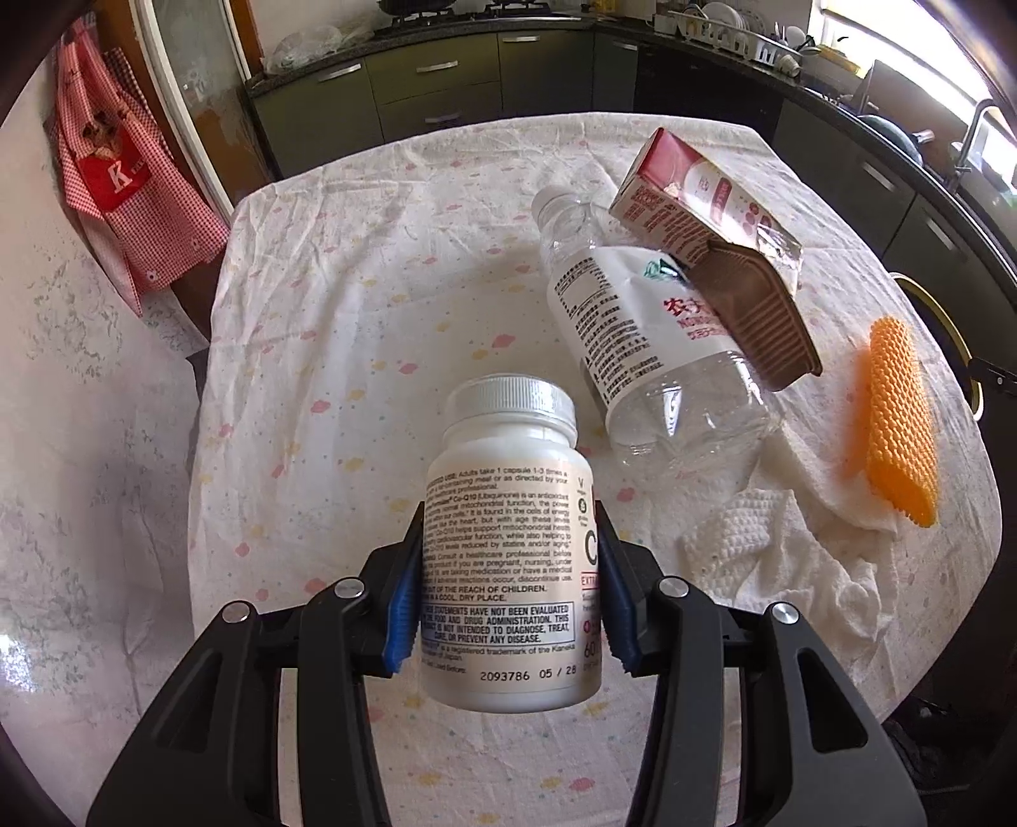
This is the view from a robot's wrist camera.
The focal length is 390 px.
(1) Suppose a robot must pull the brown tray near (756, 312), not push it, so it lines up with the image centre. Which side of the brown tray near (756, 312) should the gripper hold, left or right?
Solution: left
(2) Because of the brown tray near (756, 312), which side of the frame is the risky lane, right or left?
Solution: right
